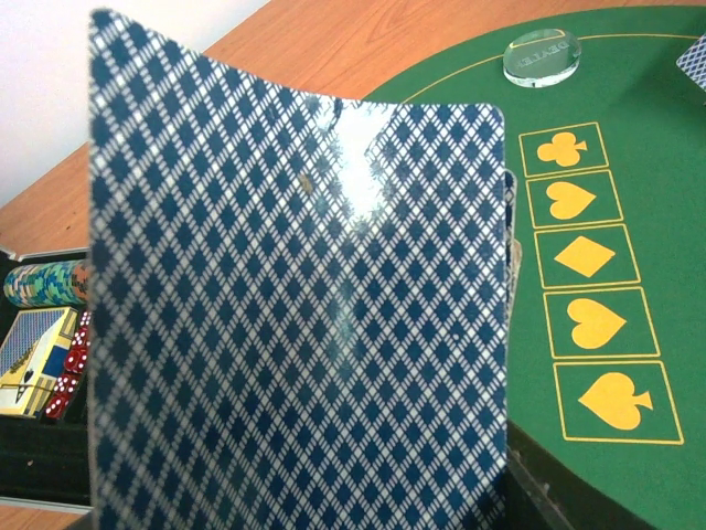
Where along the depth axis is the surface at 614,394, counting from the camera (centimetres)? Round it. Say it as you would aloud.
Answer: twenty-four centimetres
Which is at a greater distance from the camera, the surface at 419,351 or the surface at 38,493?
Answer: the surface at 38,493
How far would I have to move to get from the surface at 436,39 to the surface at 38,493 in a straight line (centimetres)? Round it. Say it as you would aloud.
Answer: fifty centimetres
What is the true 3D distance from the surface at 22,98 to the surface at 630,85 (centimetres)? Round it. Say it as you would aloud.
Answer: sixty-one centimetres
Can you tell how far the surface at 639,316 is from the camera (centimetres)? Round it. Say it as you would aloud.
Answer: twenty-five centimetres
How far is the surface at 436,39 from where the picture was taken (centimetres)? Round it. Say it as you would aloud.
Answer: forty-two centimetres
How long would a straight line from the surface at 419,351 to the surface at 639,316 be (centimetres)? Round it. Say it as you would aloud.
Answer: twenty-five centimetres
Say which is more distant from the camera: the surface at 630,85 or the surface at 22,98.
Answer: the surface at 22,98
